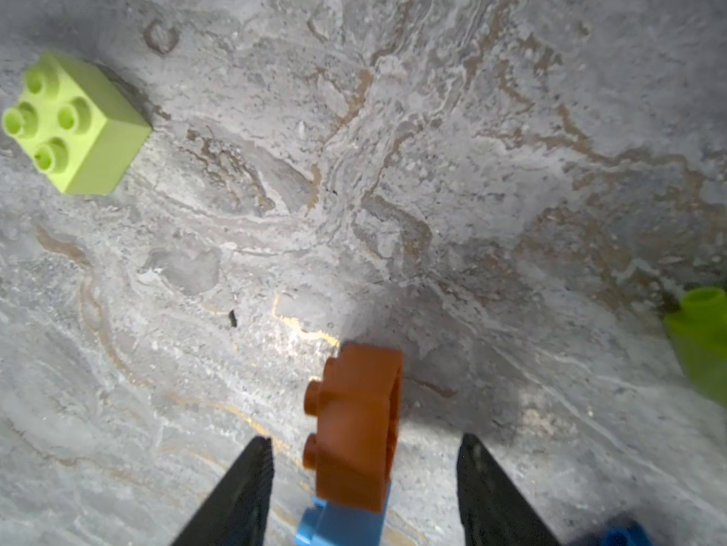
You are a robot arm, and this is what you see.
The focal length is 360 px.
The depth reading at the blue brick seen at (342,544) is 11 cm.
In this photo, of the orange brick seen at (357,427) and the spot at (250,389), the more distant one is the spot at (250,389).
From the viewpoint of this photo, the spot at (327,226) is 12 cm away.
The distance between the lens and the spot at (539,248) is 11 cm.
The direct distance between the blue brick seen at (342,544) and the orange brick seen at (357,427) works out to 4 cm.
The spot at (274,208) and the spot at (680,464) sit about 15 cm from each other.
